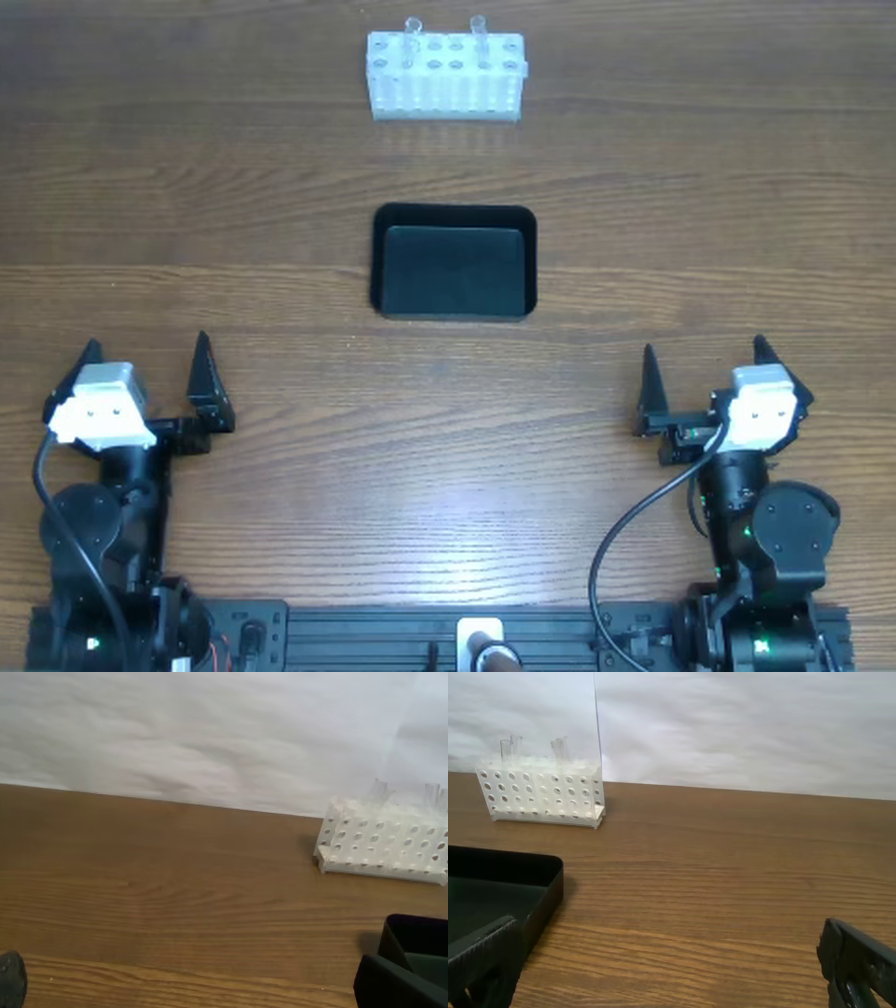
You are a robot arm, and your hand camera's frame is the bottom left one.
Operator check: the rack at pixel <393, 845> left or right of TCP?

Right.

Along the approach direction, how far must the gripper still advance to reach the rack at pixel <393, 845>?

0.338 metres.

